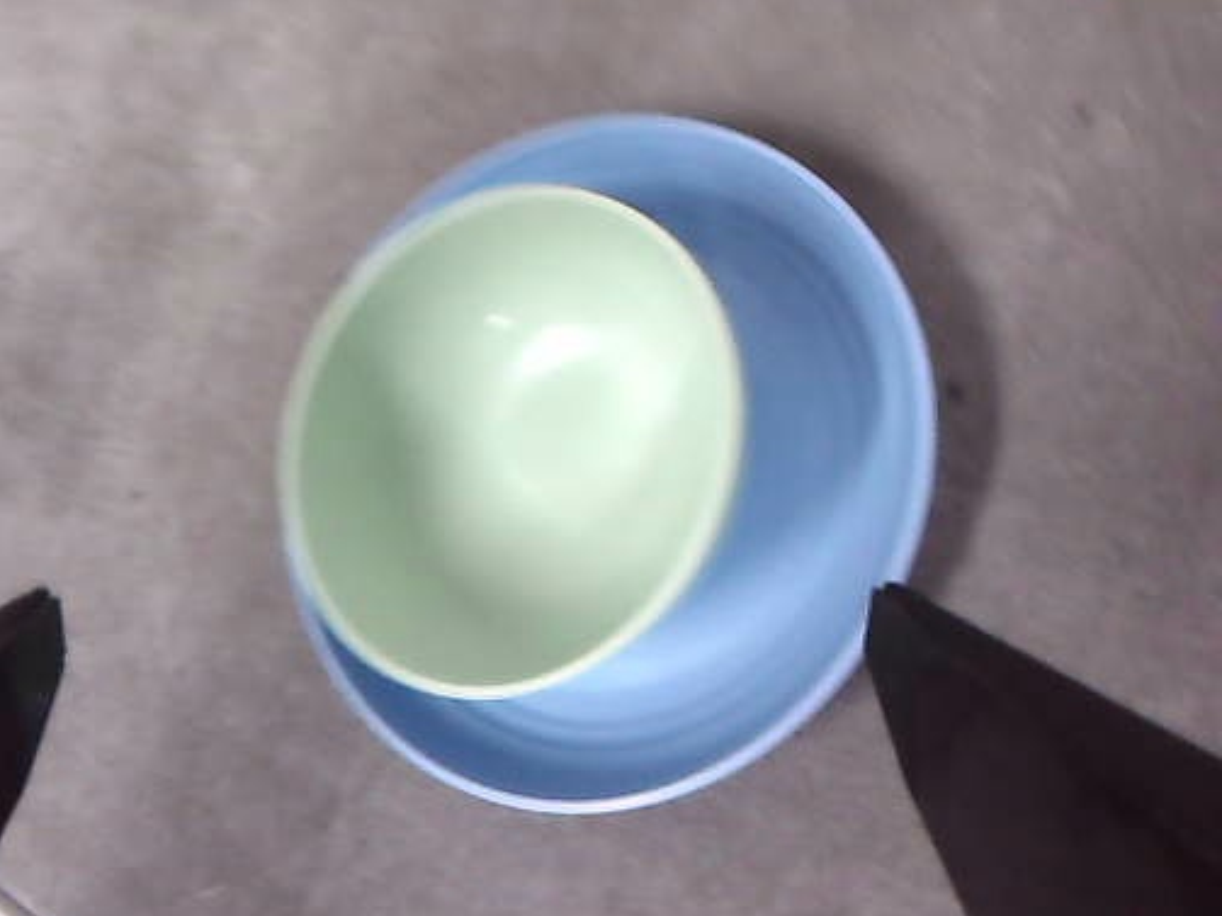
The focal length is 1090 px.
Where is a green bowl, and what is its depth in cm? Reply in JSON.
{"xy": [511, 458], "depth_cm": 34.8}
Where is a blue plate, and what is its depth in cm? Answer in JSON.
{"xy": [744, 659], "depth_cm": 29.5}
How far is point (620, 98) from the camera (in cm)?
36.7
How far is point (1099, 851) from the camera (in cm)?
8.4
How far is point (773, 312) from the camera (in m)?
0.317
